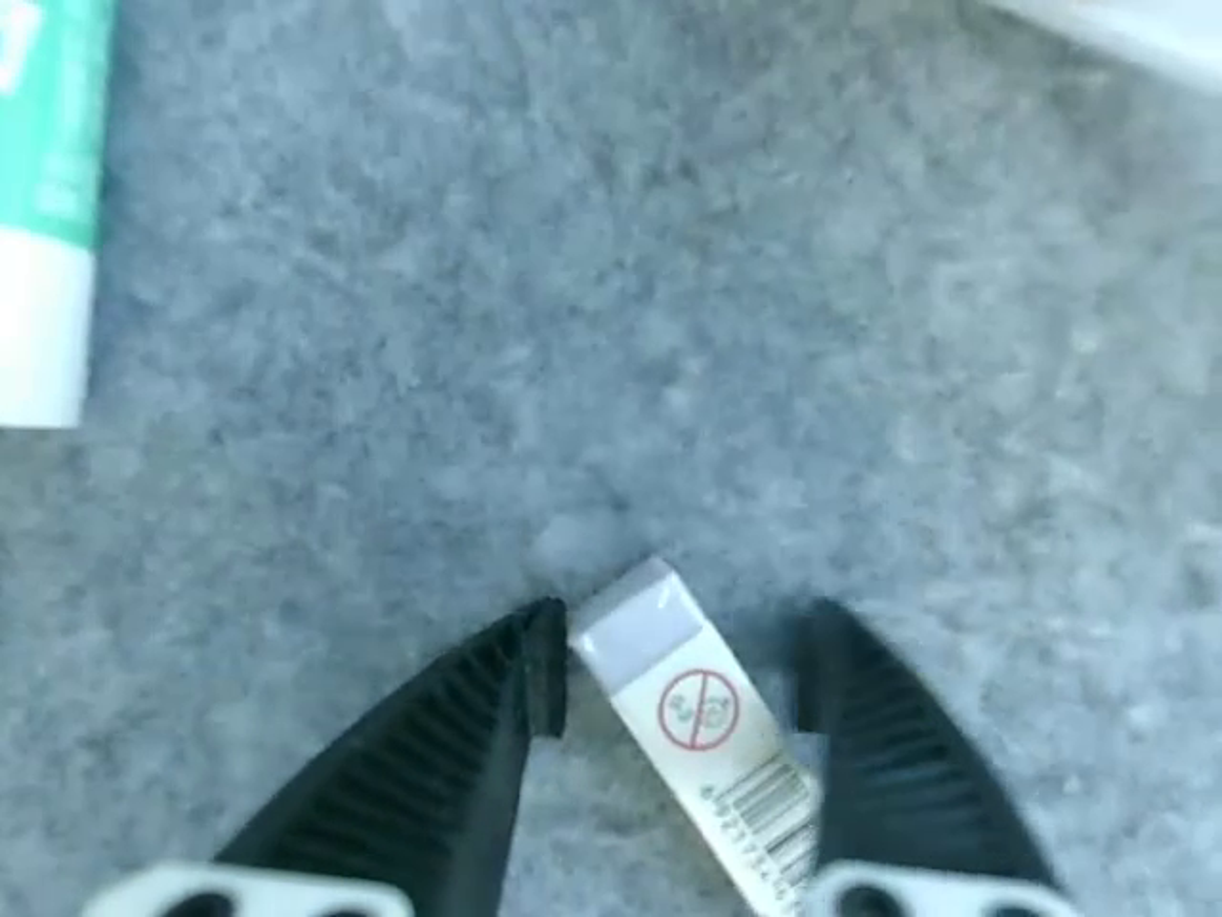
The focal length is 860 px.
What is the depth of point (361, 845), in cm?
8.2
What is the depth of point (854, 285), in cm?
11.9
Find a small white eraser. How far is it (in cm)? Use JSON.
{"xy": [673, 679], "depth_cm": 10.4}
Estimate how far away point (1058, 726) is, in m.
0.124
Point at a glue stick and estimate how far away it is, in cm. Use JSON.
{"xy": [52, 39], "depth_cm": 9.4}
